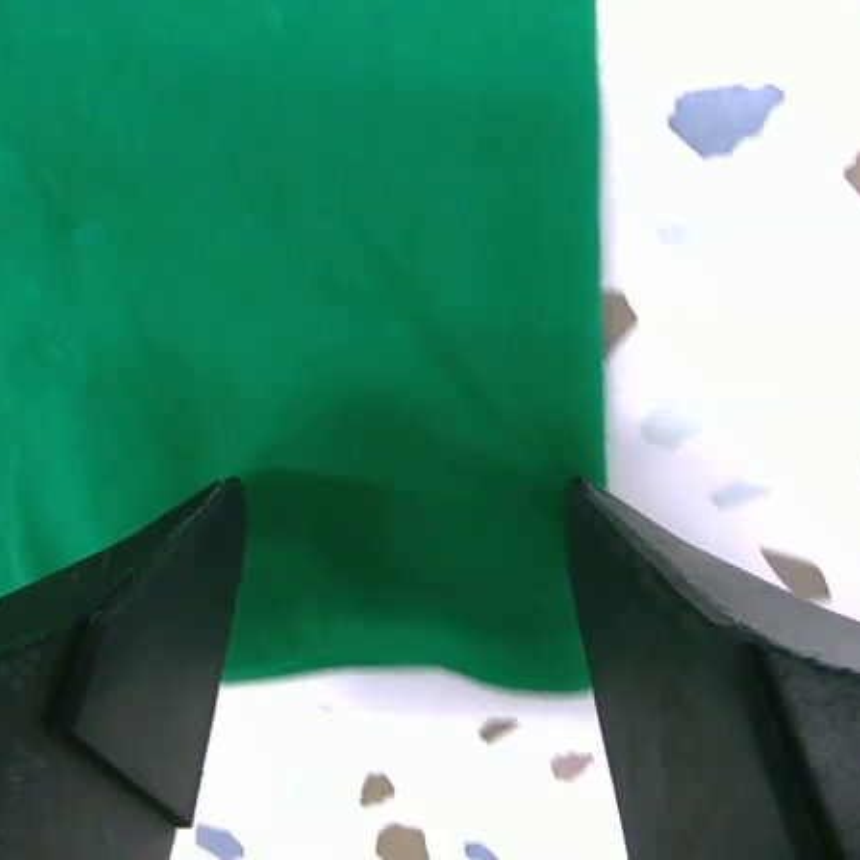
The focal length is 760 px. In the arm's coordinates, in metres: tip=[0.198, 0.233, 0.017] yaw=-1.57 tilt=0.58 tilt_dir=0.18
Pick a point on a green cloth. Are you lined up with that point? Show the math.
Green cloth: pixel (156, 216)
Where the gripper would land: (406, 488)
Error right in the image ≈ -0.045 m
Error up in the image ≈ 0.054 m
Image right, in the arm's axes = (cos(yaw), sin(yaw)) = (cos(-1.57), sin(-1.57)) = (0.001, -1.000)
Image up, in the arm's axes = (-sin(yaw), cos(yaw)) = (1.000, 0.001)
Move = error right × image right + error up × image up = -0.045 × (0.001, -1.000) + 0.054 × (1.000, 0.001) = (0.054, 0.045) m
Target = tip + move = (0.198, 0.233) + (0.054, 0.045) = (0.252, 0.278) m
Length of the move = √(0.054² + 0.045²) = 0.070 m
Lined up (within 0.02 m)? 0.070 ≥ 0.02, so no
